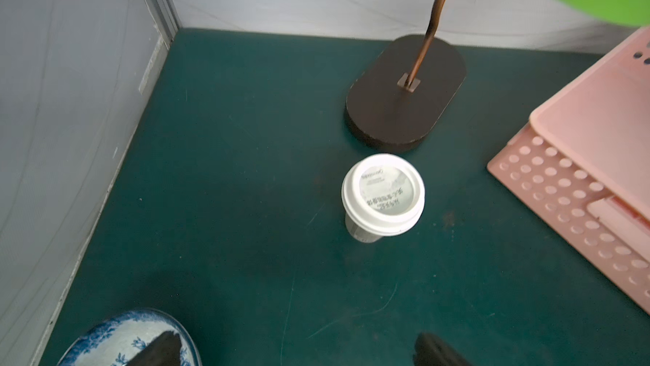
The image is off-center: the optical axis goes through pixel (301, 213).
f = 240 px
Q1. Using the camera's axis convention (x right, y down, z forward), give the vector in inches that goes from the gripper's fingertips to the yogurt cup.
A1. [3.0, -2.5, 4.8]

